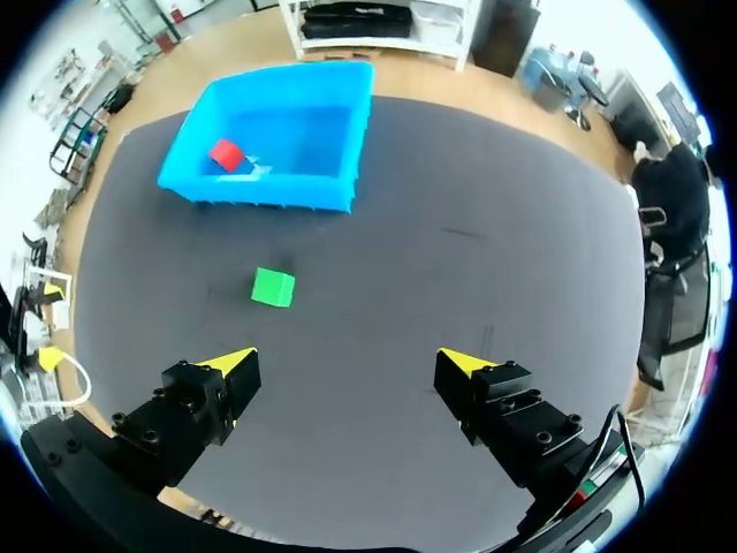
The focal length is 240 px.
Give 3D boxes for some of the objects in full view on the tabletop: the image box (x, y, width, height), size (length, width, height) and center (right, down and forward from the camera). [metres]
- green cube: [251, 267, 45, 41]; [0.033, 0.031, 0.031]; [-0.087, 0.012, 0.221] m

